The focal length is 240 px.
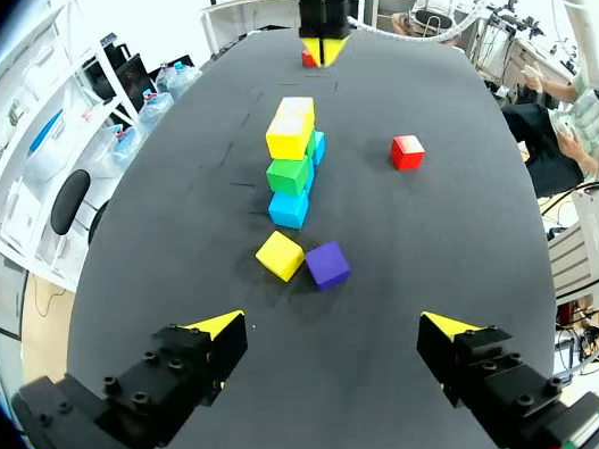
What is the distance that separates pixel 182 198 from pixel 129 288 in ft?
0.456

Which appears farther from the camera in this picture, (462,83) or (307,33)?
(462,83)

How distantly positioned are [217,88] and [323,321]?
1.555 ft

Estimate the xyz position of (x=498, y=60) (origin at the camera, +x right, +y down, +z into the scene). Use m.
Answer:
(2.004, -1.784, 1.396)

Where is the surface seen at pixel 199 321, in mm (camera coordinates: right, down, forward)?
(-105, 96, 215)

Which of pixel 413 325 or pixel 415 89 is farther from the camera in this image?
pixel 415 89

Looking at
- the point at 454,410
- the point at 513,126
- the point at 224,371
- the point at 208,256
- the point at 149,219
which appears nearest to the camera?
the point at 224,371

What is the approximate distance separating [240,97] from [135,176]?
23.2cm

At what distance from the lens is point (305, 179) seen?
0.756ft

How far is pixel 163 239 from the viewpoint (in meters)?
0.267

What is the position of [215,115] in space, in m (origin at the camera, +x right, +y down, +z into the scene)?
(-0.152, -0.189, 0.372)

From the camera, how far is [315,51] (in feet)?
0.650

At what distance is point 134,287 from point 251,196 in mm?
191

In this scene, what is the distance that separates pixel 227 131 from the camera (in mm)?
343

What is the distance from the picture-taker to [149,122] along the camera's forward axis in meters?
1.222

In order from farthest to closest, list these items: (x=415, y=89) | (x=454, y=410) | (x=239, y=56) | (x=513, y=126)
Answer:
(x=513, y=126)
(x=239, y=56)
(x=415, y=89)
(x=454, y=410)

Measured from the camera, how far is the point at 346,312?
20.4 cm

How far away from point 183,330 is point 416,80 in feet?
1.687

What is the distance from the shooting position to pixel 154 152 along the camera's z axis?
0.352 metres

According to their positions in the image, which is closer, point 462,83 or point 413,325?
point 413,325

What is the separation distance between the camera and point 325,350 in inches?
7.48

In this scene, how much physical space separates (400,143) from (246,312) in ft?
0.813

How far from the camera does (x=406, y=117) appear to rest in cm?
31.4
